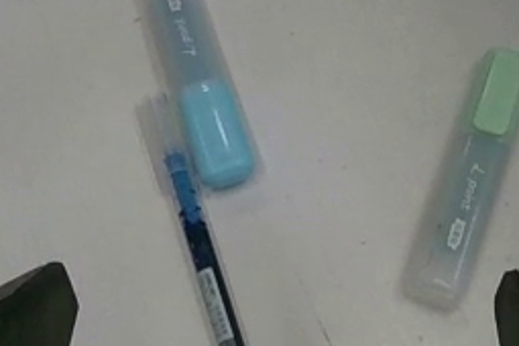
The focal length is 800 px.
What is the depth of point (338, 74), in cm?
35.7
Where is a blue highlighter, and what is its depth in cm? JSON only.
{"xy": [198, 98], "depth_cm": 33.5}
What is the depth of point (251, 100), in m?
0.35
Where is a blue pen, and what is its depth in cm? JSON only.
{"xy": [212, 281], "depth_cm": 31.5}
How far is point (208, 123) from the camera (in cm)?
33.0
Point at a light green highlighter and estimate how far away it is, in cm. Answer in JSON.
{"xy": [473, 171], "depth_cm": 32.4}
